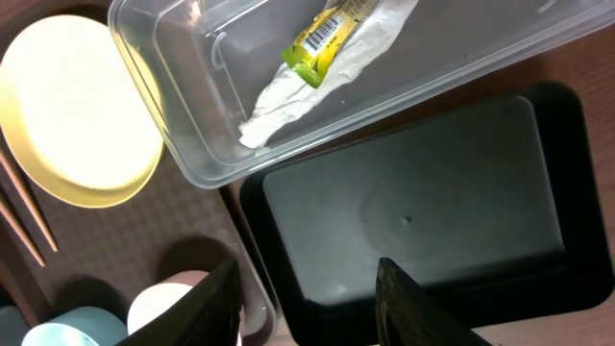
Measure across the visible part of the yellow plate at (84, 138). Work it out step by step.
True size ≈ 18.5 cm
Edge pixels: (27, 27), (116, 204)
Size in pixels = √((116 − 27)² + (204 − 27)²) = 198 px
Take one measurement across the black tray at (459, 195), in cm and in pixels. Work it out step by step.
True size ≈ 29.3 cm
Edge pixels: (273, 285), (595, 186)
Size in pixels = √((595 − 273)² + (285 − 186)²) = 337 px
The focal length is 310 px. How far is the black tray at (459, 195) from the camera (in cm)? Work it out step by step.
Distance = focal length × true size ÷ size in pixels = 310 × 29.3 ÷ 337 = 27.0 cm
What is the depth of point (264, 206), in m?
0.313
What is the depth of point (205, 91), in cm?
29.6
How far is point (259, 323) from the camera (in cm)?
34.4
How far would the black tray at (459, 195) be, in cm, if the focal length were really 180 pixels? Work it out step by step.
Distance = focal length × true size ÷ size in pixels = 180 × 29.3 ÷ 337 = 15.6 cm
